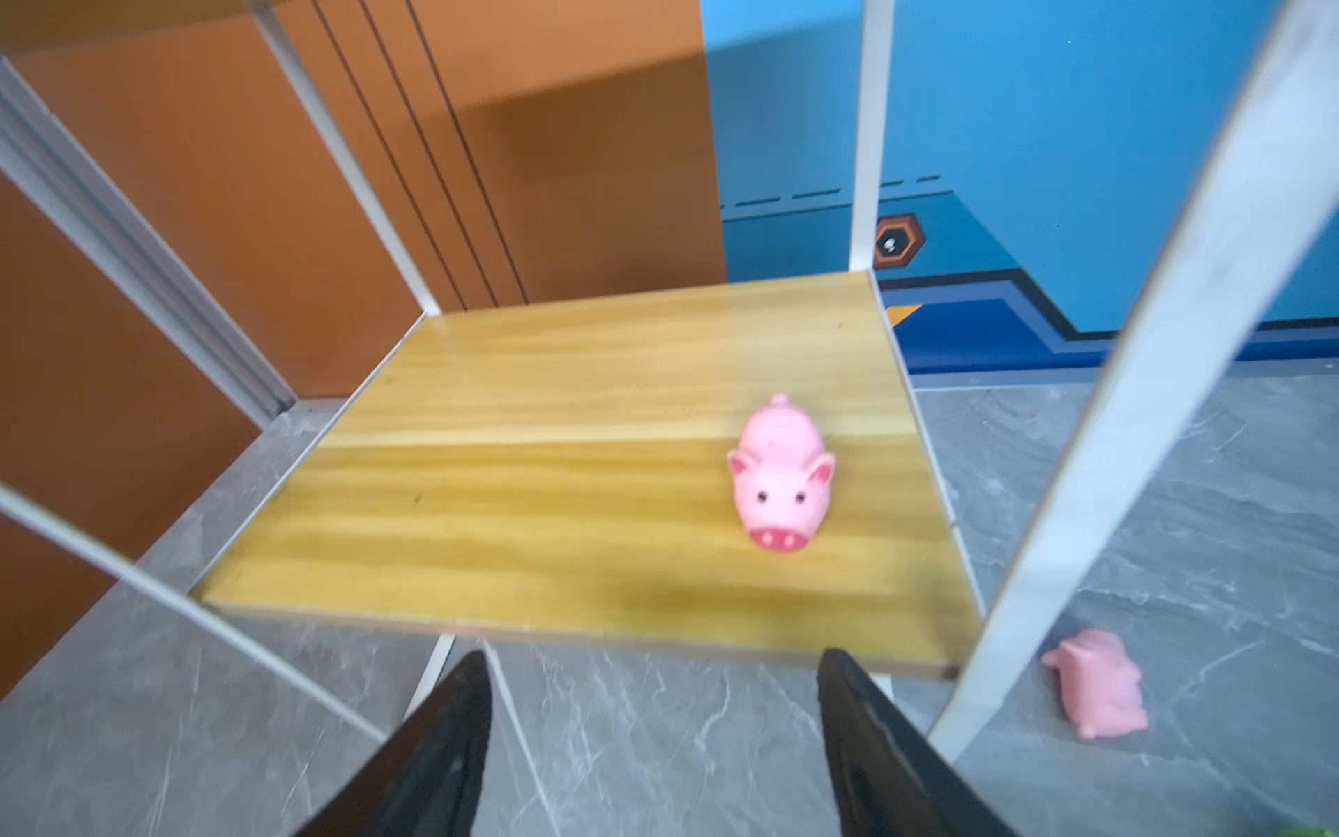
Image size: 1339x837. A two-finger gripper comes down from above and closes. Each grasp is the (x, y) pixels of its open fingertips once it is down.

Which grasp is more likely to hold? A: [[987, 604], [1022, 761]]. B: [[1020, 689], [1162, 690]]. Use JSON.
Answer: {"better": "B", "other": "misses"}

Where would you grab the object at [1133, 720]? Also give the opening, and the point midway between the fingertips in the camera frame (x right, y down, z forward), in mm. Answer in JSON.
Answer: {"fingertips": [[1033, 684], [1148, 698]], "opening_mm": 48, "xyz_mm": [221, 136, 238]}

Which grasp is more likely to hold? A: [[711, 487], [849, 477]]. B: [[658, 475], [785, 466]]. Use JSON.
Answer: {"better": "A", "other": "finger_hits_object"}

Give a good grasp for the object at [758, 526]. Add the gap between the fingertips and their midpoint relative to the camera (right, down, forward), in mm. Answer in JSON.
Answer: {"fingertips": [[702, 494], [855, 474]], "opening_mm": 53, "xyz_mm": [43, 26, 164]}

